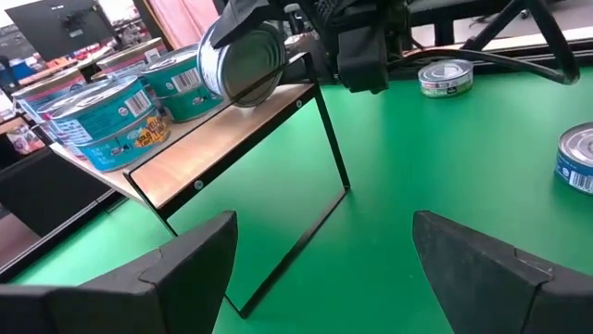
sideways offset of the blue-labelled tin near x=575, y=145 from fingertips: Right: 0.250 m
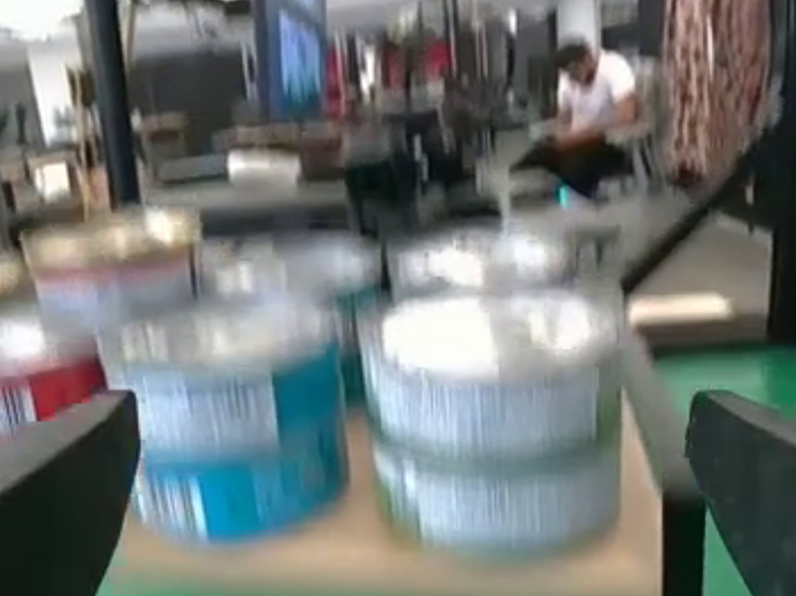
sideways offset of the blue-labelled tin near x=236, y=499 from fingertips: Left: 0.048 m
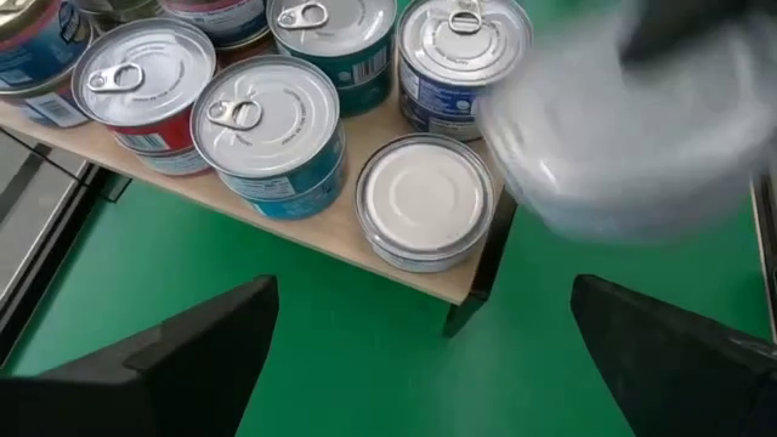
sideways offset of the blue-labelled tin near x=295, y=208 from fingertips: Left: 0.072 m
